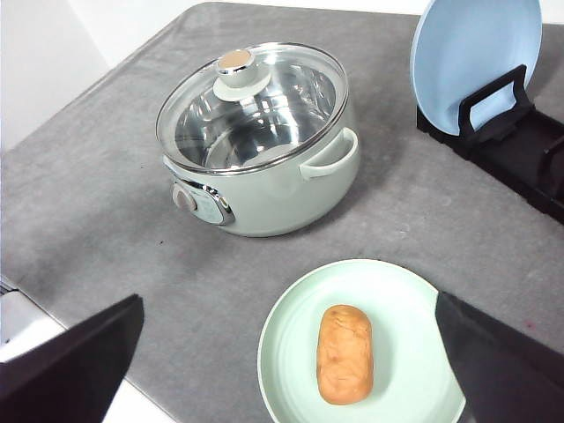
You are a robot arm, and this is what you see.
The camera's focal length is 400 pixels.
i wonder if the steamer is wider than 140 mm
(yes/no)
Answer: yes
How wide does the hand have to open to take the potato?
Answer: roughly 50 mm
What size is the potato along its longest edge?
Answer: roughly 87 mm
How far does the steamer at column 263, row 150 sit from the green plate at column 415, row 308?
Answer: roughly 312 mm
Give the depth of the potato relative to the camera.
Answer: roughly 358 mm
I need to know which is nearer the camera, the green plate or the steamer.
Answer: the green plate
